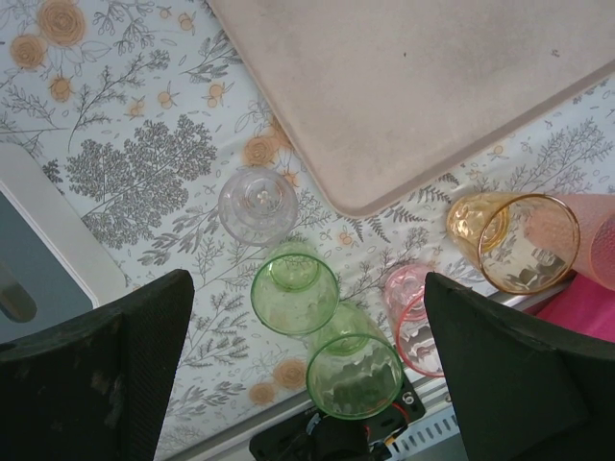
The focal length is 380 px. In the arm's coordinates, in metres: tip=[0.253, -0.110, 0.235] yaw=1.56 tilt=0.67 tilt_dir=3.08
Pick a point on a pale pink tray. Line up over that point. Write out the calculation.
Pale pink tray: at (385, 90)
Spot straight below the gripper: (300, 204)
Gap right in the image ≈ 0.080 m
Gap up in the image ≈ 0.106 m
Image right, in the arm's axes = (cos(yaw), sin(yaw)) = (cos(1.56), sin(1.56)) = (0.011, 1.000)
Image up, in the arm's axes = (-sin(yaw), cos(yaw)) = (-1.000, 0.011)
Move = gap right × image right + gap up × image up = 0.080 × (0.011, 1.000) + 0.106 × (-1.000, 0.011) = (-0.105, 0.081) m
Goal = tip + move = (0.253, -0.110) + (-0.105, 0.081) = (0.148, -0.029) m
Length of the move = √((-0.105)² + 0.081²) = 0.133 m
Already lined up (within 0.02 m)? 0.133 ≥ 0.02, so no
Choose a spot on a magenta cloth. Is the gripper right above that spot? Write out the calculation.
Magenta cloth: at (583, 309)
Spot straight below the gripper: (300, 204)
Gap right in the image ≈ 0.277 m
Gap up in the image ≈ -0.100 m
Image right, in the arm's axes = (cos(yaw), sin(yaw)) = (cos(1.56), sin(1.56)) = (0.011, 1.000)
Image up, in the arm's axes = (-sin(yaw), cos(yaw)) = (-1.000, 0.011)
Move = gap right × image right + gap up × image up = 0.277 × (0.011, 1.000) + (-0.100) × (-1.000, 0.011) = (0.103, 0.276) m
Goal = tip + move = (0.253, -0.110) + (0.103, 0.276) = (0.356, 0.166) m
Length of the move = √(0.103² + 0.276²) = 0.295 m
Lined up (within 0.02 m)? 0.295 ≥ 0.02, so no
